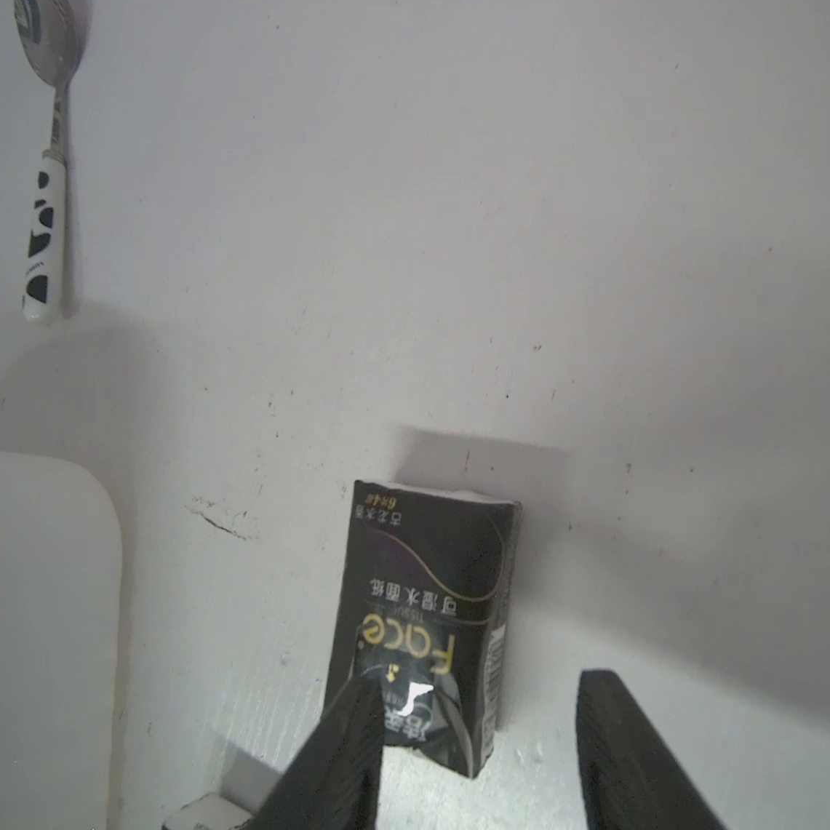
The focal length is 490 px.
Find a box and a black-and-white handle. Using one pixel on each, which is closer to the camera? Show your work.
Box: pixel (430, 546), depth ≈ 12.3 cm
Black-and-white handle: pixel (46, 219), depth ≈ 23.4 cm
Depths: 12.3 < 23.4
Answer: box
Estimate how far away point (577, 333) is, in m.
0.143
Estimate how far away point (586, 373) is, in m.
0.141
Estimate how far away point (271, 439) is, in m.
0.178
